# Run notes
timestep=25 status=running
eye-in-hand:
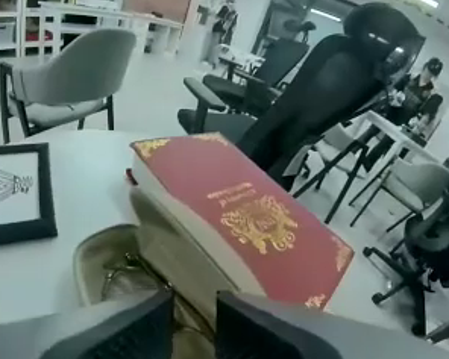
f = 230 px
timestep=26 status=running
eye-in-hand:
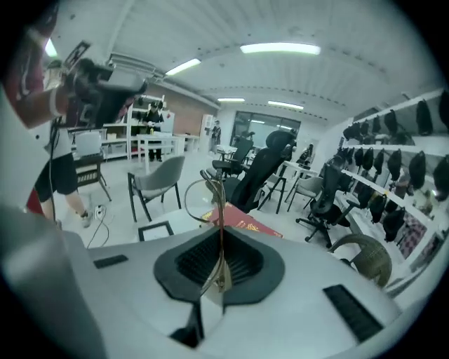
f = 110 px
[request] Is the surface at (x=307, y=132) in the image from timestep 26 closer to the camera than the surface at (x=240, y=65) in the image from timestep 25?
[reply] Nope.
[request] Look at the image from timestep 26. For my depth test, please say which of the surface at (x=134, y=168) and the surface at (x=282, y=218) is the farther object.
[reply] The surface at (x=134, y=168).
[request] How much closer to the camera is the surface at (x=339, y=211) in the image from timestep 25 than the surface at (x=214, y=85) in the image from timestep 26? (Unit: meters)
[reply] 1.55 m.
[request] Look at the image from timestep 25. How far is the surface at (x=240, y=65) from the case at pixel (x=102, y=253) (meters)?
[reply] ~2.21 m.
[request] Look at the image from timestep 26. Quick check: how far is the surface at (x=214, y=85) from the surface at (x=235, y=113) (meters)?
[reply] ~2.04 m.
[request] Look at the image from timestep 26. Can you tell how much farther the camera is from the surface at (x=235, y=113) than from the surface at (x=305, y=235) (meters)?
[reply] ~4.02 m.
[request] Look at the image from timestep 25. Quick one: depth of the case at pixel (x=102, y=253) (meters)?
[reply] ~0.19 m.
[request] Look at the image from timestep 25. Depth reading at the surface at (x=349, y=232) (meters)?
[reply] ~1.69 m.
